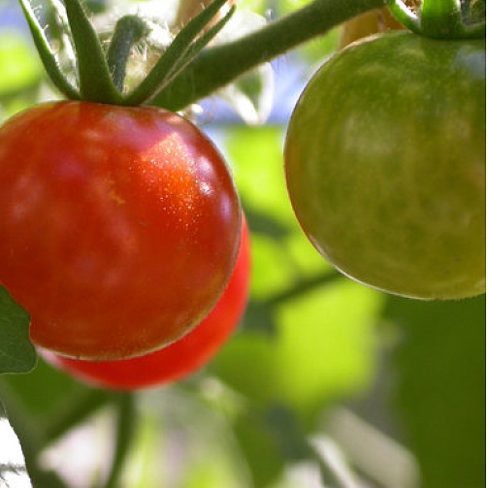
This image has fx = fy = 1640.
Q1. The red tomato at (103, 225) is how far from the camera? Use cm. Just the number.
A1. 16.5

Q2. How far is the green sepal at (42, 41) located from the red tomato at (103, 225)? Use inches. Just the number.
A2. 0.8

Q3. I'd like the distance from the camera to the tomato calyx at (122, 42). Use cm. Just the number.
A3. 17.6

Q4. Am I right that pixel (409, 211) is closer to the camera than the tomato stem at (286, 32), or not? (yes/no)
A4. yes

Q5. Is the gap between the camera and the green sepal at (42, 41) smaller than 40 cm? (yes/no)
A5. yes

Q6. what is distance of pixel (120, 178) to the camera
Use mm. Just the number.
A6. 166

